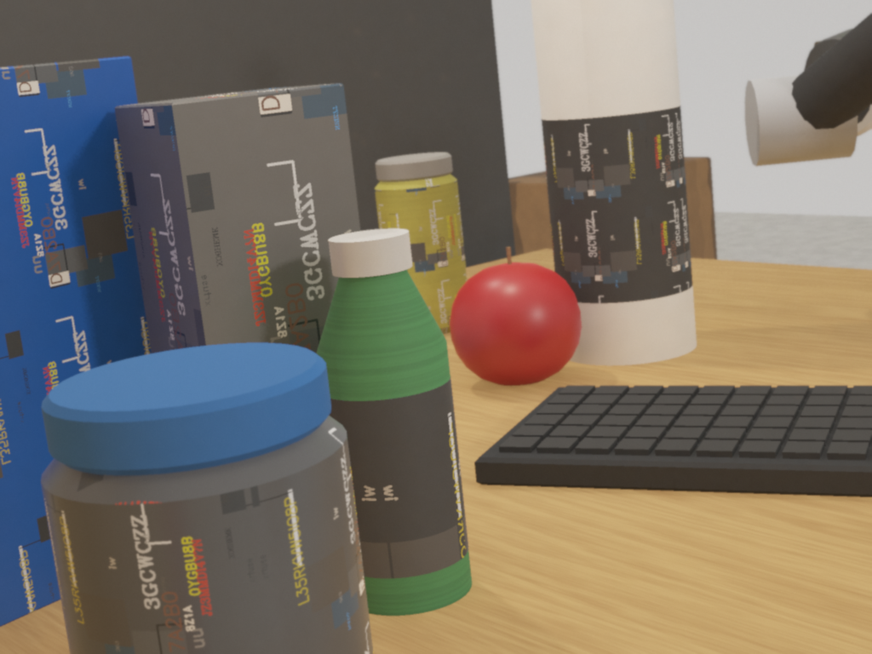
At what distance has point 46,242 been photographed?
1.781ft

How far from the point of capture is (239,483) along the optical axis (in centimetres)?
30.1

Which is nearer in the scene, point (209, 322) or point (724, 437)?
point (209, 322)

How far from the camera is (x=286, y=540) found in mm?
307

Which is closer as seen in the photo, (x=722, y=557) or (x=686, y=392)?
(x=722, y=557)

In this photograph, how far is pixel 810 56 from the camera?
99.2 cm

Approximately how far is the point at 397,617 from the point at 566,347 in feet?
1.067

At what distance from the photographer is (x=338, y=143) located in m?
0.535

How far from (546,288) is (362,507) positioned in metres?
0.321

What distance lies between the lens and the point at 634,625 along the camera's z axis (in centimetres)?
47.6

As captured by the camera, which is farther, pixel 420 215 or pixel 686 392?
pixel 420 215

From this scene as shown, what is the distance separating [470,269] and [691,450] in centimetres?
67.2

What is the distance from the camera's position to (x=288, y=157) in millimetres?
525

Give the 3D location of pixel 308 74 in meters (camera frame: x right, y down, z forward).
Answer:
(-0.115, -0.228, 1.220)

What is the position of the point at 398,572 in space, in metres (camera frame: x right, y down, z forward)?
(-0.014, 0.091, 0.502)

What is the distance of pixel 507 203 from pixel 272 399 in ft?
3.602

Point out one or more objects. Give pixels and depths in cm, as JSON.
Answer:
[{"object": "bottle", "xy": [396, 426], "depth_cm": 49.0}]

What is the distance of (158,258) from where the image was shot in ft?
1.793
